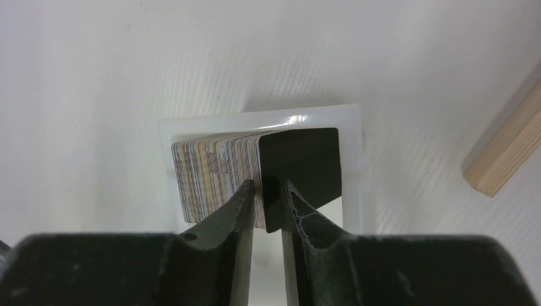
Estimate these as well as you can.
Please estimate how far the spot at pixel (38,231) lies from the spot at pixel (294,193). Answer in m.
Answer: Around 0.463 meters
How far does the camera sit from the spot at pixel (176,23)? Answer in m.
Answer: Around 0.233 meters
Ranking the spot at pixel (83,182) and the spot at pixel (38,231) by distance from the camera, which comes out farther?
Answer: The spot at pixel (38,231)
The spot at pixel (21,44): how much farther than the spot at pixel (218,65)? Answer in m.
Answer: Around 0.083 meters
Assess if the spot at pixel (221,173) is at a larger distance from the camera than the spot at pixel (294,193).
Answer: Yes
Using depth, how far is the spot at pixel (83,182) from the spot at pixel (221,173)? Answer in m.
Answer: Around 0.267 meters
